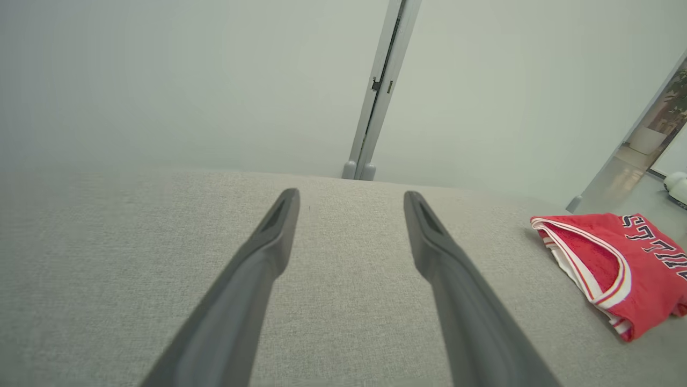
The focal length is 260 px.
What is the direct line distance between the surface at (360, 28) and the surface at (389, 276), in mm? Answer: About 594 mm.
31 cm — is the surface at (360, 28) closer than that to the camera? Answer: No.
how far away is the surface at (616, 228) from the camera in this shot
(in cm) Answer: About 39.7 cm.
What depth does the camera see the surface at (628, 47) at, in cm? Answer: About 77.7 cm.
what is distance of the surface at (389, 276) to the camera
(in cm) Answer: About 29.2 cm.
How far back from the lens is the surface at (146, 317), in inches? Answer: About 8.0 in.
